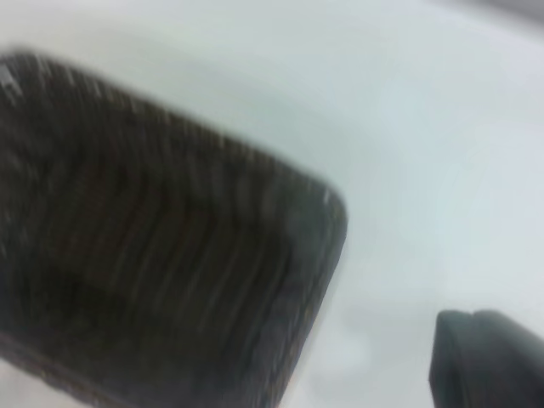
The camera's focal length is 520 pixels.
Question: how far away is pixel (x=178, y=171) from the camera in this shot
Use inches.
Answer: approximately 19.4 inches

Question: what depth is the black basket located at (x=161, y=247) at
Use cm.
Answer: approximately 48.5 centimeters

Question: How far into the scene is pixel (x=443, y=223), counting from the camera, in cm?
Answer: approximately 47.9 centimeters

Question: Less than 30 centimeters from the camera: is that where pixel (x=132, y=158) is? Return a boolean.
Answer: false

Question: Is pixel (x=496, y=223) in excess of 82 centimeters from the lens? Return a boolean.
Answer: false

